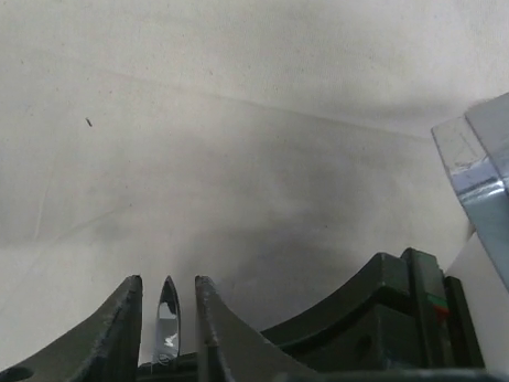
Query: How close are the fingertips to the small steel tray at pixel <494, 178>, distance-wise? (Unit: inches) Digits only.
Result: 3.9
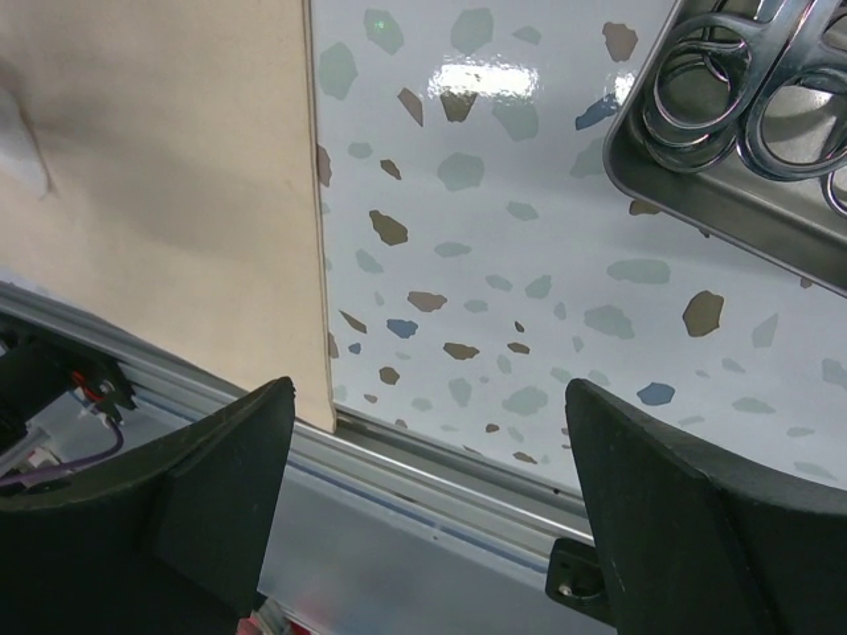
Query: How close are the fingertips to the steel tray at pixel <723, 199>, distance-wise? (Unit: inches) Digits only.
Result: 4.1
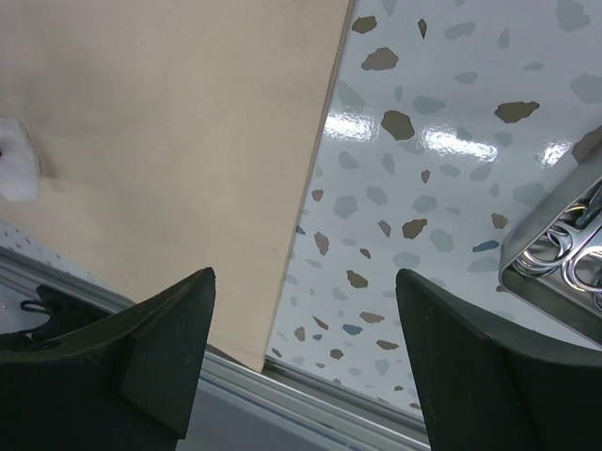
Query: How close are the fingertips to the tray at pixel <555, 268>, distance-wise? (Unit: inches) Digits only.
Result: 6.3
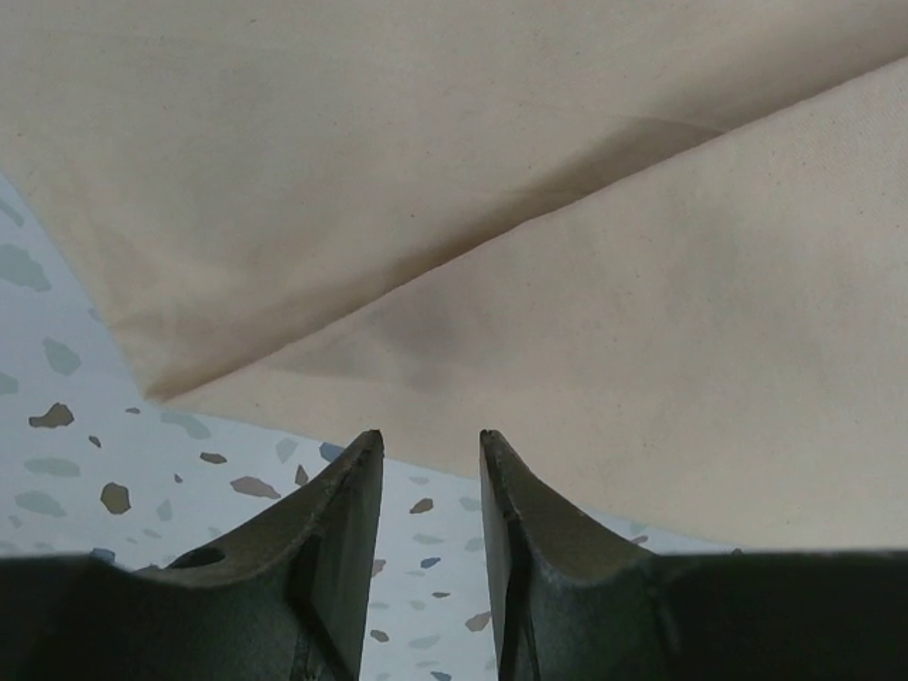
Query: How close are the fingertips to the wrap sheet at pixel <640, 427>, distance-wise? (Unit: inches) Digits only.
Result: 4.2
